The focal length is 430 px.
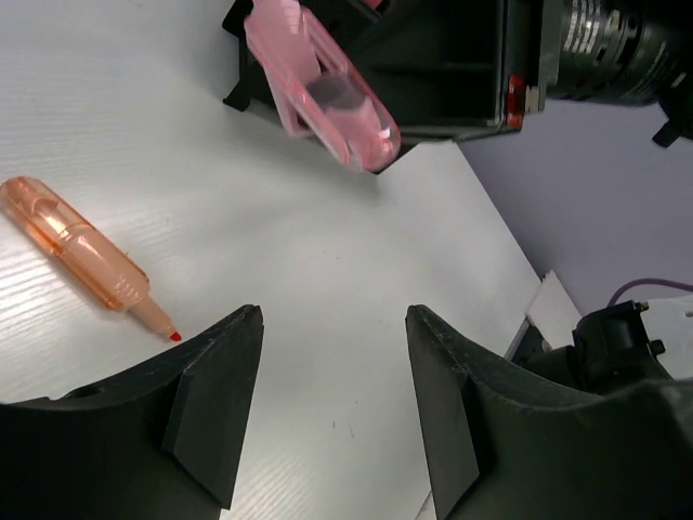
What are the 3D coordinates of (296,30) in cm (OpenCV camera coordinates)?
(-2.0, -8.7, 15.6)

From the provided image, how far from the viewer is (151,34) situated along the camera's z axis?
331 millimetres

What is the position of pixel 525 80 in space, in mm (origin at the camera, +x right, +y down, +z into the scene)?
(71, -75, 170)

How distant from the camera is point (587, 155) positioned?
657mm

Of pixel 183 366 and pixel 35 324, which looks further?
pixel 35 324

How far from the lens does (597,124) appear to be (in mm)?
637

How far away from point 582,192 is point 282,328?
23.27 inches

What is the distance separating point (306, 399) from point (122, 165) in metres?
0.194

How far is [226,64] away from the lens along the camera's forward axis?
1.245 feet

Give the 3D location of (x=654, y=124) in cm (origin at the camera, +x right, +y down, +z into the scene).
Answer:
(43.7, -20.3, 60.0)

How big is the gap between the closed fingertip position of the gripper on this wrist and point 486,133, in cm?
10.5

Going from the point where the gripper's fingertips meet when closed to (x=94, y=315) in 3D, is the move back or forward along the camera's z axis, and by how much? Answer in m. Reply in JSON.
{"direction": "forward", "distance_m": 0.071}

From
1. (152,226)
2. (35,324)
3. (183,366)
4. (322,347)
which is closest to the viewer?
(183,366)

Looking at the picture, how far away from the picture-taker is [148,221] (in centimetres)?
26.4

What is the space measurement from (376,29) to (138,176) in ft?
0.609

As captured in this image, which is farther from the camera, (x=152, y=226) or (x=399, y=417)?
(x=399, y=417)

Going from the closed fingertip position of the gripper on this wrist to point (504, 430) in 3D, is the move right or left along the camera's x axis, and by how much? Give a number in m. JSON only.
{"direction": "right", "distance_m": 0.026}

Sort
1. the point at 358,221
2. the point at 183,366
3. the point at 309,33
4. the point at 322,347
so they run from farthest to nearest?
1. the point at 358,221
2. the point at 322,347
3. the point at 309,33
4. the point at 183,366

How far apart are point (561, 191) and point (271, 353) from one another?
60.2 centimetres

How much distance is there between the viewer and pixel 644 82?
21.1 cm

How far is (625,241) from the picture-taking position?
0.666 metres

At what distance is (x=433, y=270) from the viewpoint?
1.546ft

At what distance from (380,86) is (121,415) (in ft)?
0.487

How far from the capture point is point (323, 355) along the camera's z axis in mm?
314

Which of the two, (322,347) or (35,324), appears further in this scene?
(322,347)

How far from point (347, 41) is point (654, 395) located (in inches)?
13.38

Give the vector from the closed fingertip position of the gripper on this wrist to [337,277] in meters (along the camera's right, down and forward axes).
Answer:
(-0.005, -0.006, 0.210)
